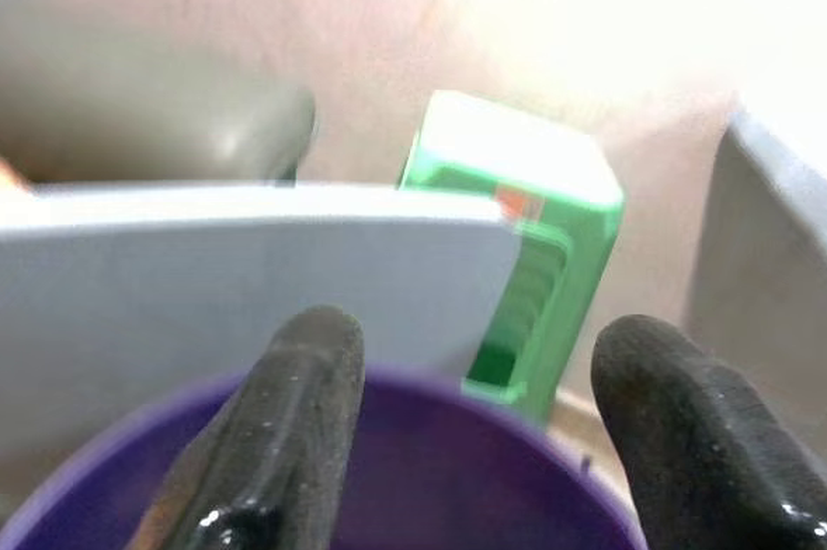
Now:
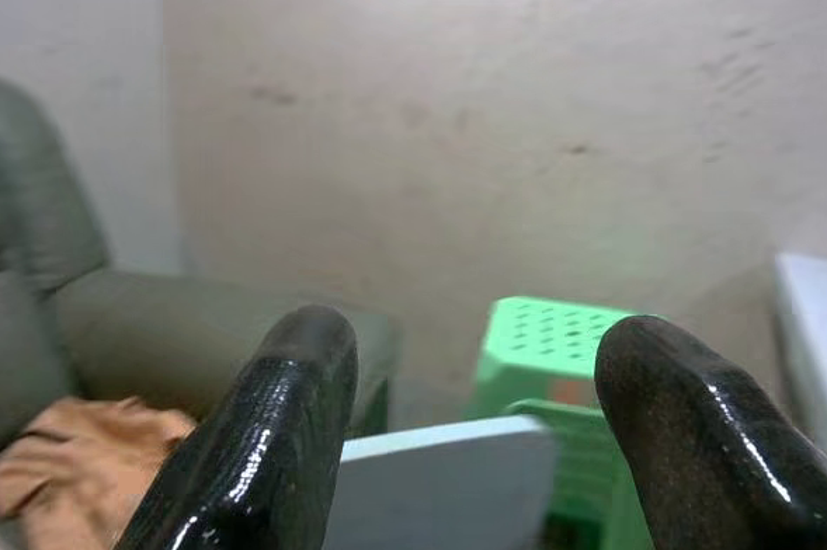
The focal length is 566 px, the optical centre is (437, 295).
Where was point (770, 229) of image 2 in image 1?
[741, 59]
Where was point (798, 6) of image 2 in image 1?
out of view
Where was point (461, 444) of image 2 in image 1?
[422, 217]
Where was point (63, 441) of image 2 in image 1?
out of view
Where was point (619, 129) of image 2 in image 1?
out of view
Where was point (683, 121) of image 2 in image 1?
out of view
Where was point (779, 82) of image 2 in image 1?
out of view
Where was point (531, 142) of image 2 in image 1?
out of view
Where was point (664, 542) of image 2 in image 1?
on the gripper
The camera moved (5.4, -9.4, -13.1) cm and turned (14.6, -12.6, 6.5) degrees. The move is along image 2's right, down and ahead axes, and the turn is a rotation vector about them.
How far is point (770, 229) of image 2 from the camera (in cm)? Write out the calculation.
Same point in image 1: (741, 59)
Lens distortion: small
Corrected for the turn = (741, 59) rotated by (-14.6, 12.6, -6.5) degrees = (866, 152)
Shift in x = 866 − 770 = 96 px
Pixels from centre = 866 − 437 = 429 px
Depth = (focal length × move right − pixels from centre × move ahead) ÷ shift = (566 × 5.4 − 429 × (-13.1)) ÷ 96 = (3056.4 − (-5619.9)) ÷ 96 = 8676.3 ÷ 96 = 90.4 cm
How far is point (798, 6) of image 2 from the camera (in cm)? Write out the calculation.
Same point in image 1: out of view, so can't triangulate
Depth by eye ≈ 83.4 cm
